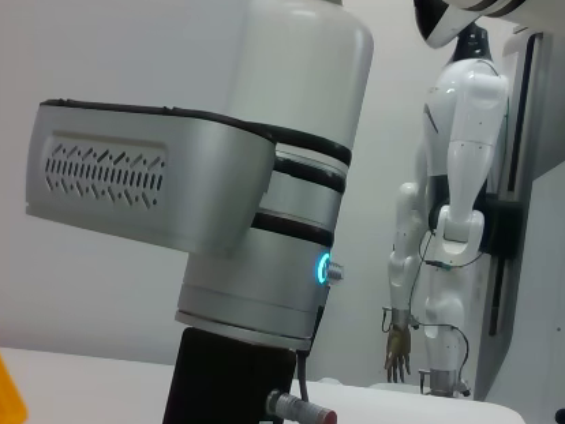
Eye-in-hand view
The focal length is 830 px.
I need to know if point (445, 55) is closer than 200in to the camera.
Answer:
yes
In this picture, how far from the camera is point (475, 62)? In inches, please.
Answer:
~80.8in
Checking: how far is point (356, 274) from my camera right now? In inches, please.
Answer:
~105.9in
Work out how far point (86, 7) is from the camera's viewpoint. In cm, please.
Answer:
~83.7cm
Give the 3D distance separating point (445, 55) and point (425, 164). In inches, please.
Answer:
~19.1in
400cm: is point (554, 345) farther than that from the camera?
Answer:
no
